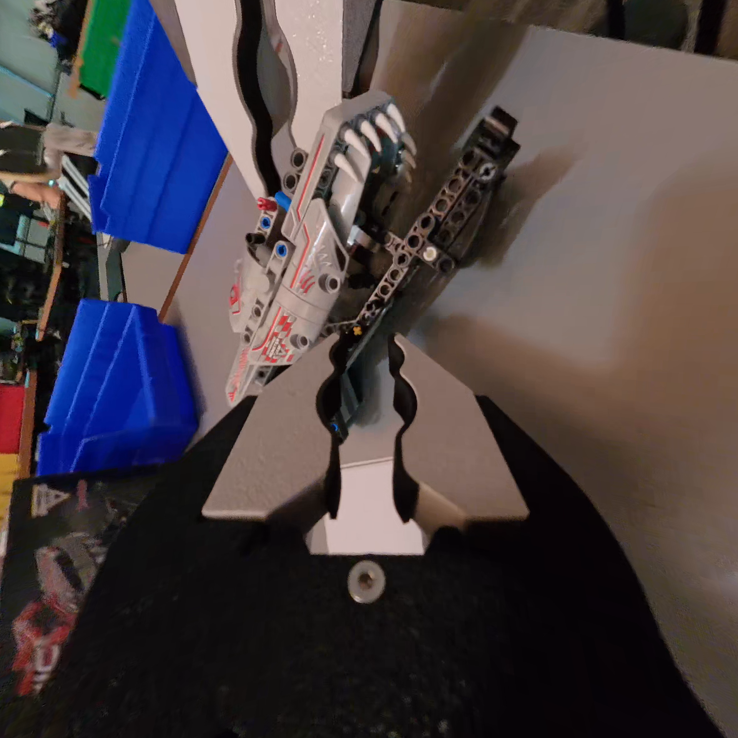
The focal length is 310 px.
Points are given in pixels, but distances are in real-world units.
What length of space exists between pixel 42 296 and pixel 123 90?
2917 mm

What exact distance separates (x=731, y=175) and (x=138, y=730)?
0.20 metres

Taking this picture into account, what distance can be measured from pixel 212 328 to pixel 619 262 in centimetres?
37.5

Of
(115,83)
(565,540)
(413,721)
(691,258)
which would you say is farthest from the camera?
(115,83)

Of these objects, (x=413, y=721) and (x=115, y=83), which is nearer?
(x=413, y=721)

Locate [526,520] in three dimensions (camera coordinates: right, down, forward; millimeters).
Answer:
(32, 31, 63)

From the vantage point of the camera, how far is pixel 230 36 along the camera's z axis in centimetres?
11.6

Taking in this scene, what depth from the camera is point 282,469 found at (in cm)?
7.3

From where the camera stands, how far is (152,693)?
3.9cm

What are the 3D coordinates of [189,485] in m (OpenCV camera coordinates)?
(-0.040, 0.026, 0.069)

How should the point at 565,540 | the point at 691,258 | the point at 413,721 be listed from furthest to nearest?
the point at 691,258 > the point at 565,540 > the point at 413,721

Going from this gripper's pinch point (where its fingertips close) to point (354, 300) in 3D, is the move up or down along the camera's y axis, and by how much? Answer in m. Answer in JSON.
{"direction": "up", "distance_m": 0.020}

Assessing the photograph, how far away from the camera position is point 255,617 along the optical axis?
4.6 cm

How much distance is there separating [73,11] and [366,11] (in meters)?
2.66

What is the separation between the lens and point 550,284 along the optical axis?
0.14 meters

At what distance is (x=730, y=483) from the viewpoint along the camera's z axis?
0.334 feet

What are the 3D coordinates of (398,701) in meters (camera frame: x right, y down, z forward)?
(0.004, 0.042, 0.039)

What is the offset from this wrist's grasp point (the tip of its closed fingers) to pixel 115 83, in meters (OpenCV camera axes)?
(-0.362, -0.393, 0.290)

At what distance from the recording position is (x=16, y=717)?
17.3 centimetres

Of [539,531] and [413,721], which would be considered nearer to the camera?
[413,721]

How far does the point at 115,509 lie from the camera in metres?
0.27

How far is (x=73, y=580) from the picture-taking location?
22.6cm

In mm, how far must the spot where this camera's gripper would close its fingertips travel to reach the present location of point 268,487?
96

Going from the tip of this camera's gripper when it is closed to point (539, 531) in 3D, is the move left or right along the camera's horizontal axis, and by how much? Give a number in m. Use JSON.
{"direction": "right", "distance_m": 0.034}

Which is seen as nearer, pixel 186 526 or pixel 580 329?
pixel 186 526

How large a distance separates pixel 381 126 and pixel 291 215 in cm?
4.8

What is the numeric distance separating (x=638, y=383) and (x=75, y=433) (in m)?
0.71
